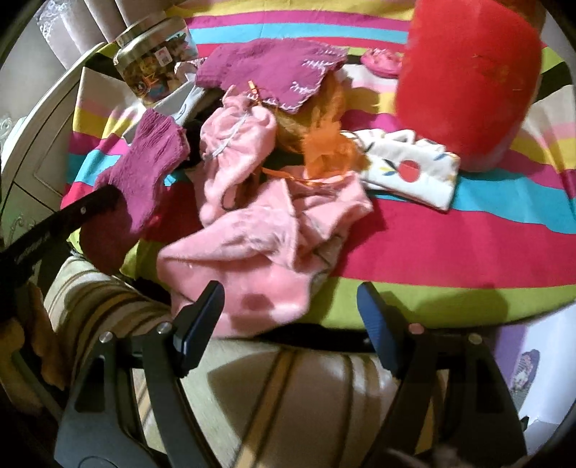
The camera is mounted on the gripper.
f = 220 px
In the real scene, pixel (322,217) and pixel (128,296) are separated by 18 centimetres, point to point.
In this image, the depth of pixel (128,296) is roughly 15 centimetres.
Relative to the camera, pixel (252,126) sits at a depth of 14 centimetres.
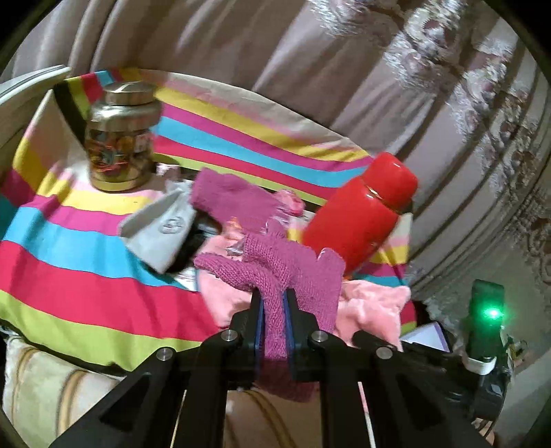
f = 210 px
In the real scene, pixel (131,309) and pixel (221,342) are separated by 19 centimetres, point to point.
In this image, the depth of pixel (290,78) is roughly 47 centimetres.
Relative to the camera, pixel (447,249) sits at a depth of 86 centimetres.
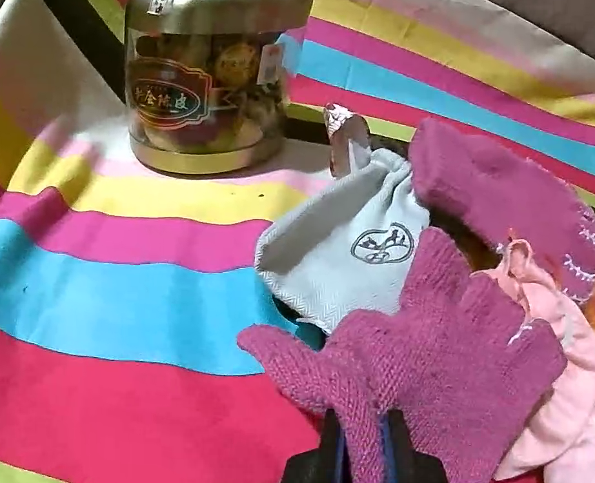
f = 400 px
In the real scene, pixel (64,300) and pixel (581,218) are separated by 33 centimetres, point to point.
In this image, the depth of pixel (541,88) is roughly 50 centimetres.
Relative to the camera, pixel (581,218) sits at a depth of 22 centimetres.
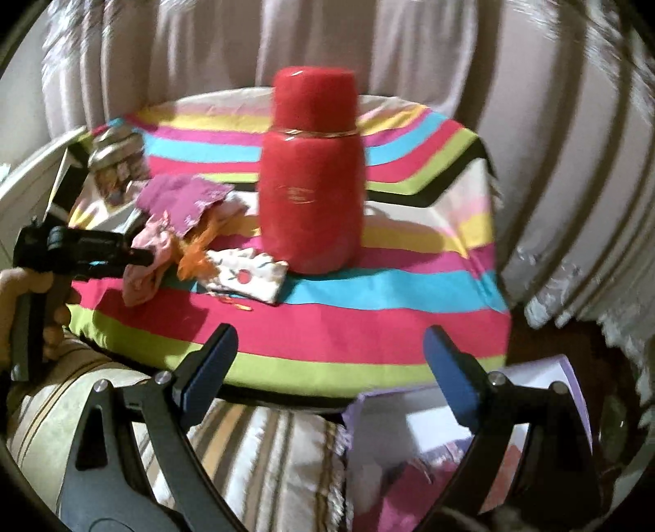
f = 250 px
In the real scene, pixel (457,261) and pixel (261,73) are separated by 62 centimetres, point to point.
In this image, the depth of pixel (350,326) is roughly 26 centimetres.
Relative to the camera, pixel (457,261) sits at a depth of 33 centimetres.
